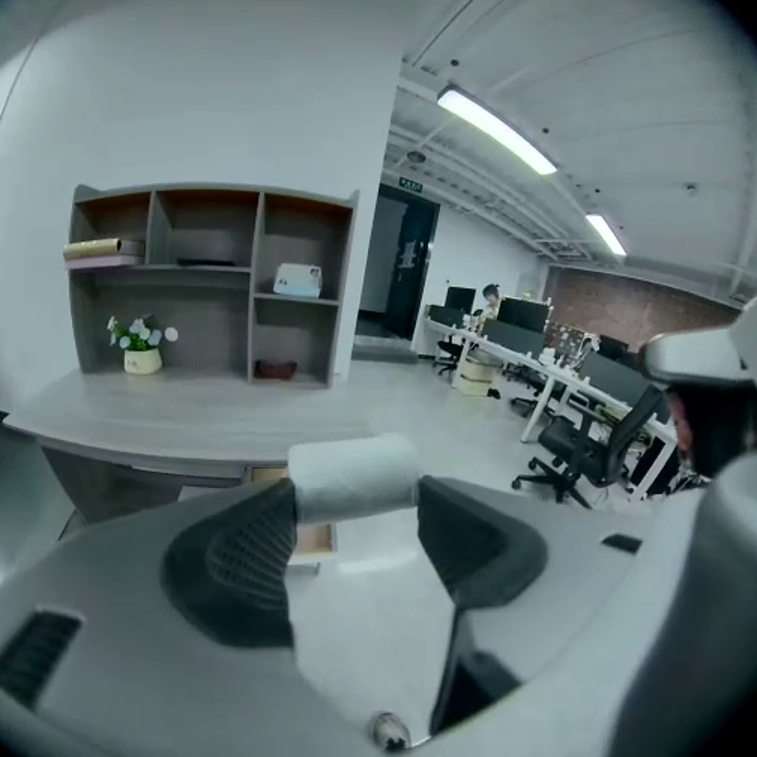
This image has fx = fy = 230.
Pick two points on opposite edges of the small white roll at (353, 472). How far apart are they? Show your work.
Physical span ≈ 3.3 cm
Edge pixels: (350, 439), (359, 517)
Span in pixels = √((359 - 350)² + (517 - 439)²) = 79 px
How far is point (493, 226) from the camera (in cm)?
333.1
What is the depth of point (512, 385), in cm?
351.5
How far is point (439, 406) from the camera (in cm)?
233.5
